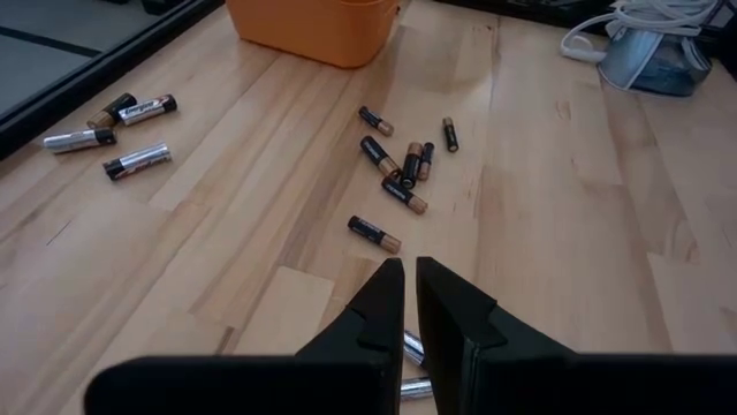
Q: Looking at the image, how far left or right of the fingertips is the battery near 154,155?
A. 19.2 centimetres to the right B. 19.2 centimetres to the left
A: B
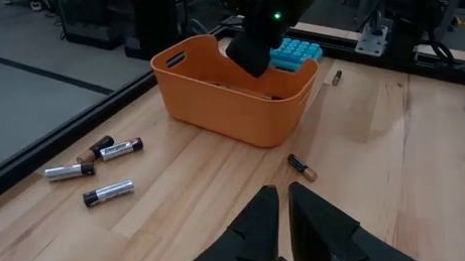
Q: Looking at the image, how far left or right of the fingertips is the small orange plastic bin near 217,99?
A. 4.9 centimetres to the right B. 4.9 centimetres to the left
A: B
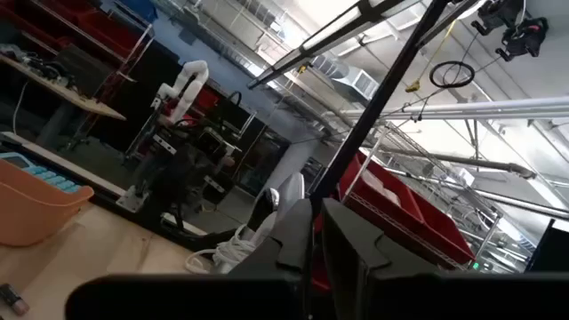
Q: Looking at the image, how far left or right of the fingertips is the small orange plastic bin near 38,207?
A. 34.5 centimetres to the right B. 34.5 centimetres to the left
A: B
